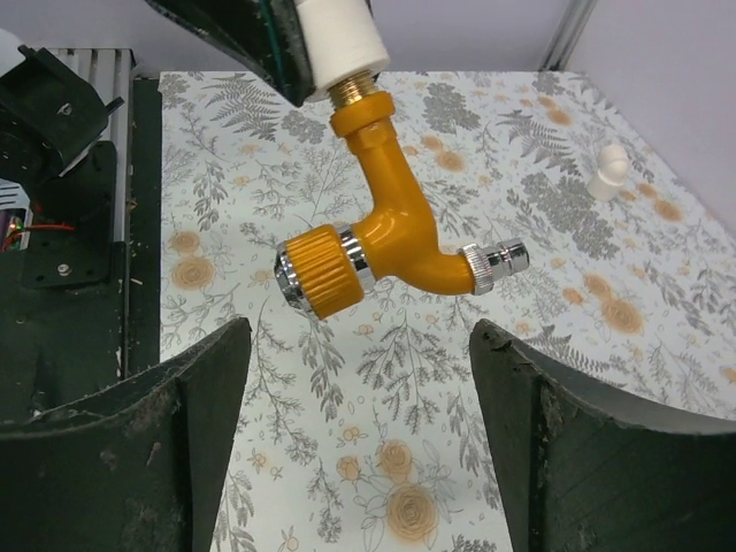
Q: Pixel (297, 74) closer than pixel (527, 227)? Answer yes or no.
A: yes
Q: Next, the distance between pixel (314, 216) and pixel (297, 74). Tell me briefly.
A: 34.0 cm or so.
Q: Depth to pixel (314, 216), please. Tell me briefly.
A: Roughly 50.3 cm.
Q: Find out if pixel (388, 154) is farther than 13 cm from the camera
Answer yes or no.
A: yes
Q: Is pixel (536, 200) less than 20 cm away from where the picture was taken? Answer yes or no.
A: no
